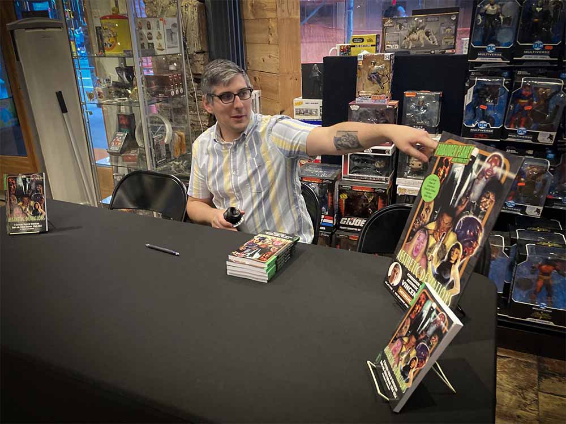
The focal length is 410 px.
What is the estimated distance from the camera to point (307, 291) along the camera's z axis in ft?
3.75

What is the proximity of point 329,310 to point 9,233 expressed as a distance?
1.30 meters

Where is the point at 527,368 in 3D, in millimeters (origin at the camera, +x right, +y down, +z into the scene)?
(1301, 832, 2193)

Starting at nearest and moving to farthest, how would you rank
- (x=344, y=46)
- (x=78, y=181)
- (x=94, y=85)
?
(x=344, y=46)
(x=94, y=85)
(x=78, y=181)

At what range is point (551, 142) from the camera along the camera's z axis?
6.89 ft

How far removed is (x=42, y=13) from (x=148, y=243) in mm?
3458

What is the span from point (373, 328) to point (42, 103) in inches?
154

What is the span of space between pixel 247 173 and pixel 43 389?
1130mm

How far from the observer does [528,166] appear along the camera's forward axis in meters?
2.20

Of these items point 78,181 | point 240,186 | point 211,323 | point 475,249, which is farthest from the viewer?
point 78,181

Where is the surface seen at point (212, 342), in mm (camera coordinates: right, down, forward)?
(-164, 303, 958)

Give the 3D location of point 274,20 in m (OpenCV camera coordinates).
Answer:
(-0.08, -1.72, 3.70)

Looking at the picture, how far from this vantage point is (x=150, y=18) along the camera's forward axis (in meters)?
3.22

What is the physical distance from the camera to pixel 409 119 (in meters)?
2.64

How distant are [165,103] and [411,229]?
2991 millimetres

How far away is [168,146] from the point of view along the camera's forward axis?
3.61m

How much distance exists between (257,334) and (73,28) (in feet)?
11.7

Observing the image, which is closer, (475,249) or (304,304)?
(475,249)

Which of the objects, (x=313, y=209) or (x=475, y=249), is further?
(x=313, y=209)

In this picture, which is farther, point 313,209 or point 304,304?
point 313,209

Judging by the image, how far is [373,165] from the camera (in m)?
2.79

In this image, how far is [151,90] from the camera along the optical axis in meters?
3.39

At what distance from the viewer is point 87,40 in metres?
3.50
